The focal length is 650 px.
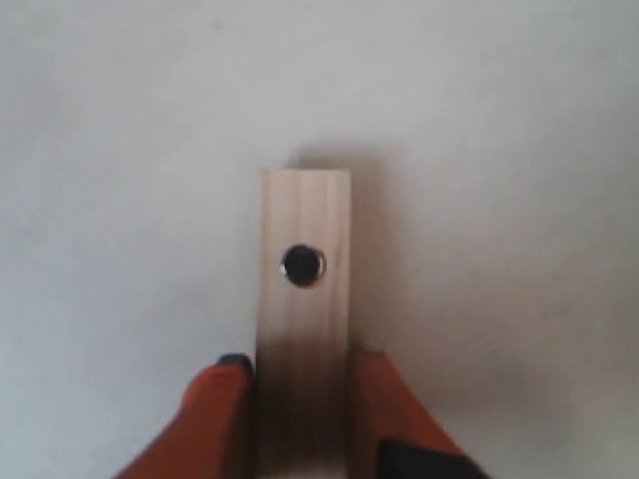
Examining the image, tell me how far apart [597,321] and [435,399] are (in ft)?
0.115

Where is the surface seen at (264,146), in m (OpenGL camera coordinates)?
(-0.011, 0.019, -0.128)

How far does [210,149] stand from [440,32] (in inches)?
1.99

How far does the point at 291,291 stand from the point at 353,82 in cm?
4.4

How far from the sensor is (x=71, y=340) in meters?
0.131

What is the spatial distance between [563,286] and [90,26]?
10.6 cm

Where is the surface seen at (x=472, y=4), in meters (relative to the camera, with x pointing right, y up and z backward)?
(0.029, 0.045, -0.127)

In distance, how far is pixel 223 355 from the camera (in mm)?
125

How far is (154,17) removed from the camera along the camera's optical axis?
12.7 cm

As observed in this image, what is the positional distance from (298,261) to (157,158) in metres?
0.039

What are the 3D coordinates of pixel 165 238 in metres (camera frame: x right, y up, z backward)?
(-0.031, 0.000, -0.130)

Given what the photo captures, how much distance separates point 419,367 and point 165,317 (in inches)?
2.04

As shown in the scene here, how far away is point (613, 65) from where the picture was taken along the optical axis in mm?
127

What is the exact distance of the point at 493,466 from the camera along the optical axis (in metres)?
0.132

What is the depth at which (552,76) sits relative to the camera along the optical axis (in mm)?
127

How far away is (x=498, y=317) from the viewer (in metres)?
0.130

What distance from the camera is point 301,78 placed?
0.418 feet

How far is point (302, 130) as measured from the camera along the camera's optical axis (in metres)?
0.128
